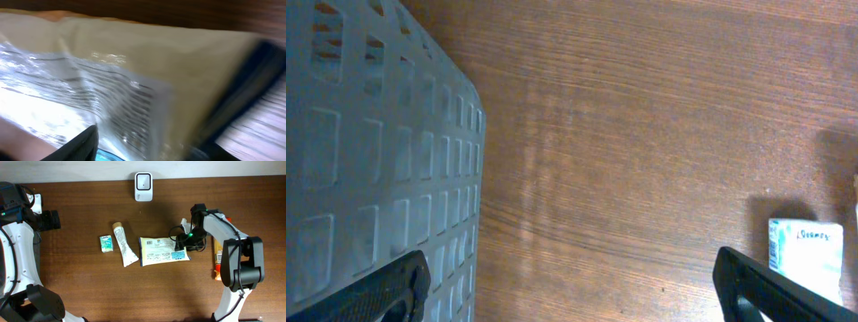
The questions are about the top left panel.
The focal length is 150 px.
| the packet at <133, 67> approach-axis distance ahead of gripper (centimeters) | 0.6 |
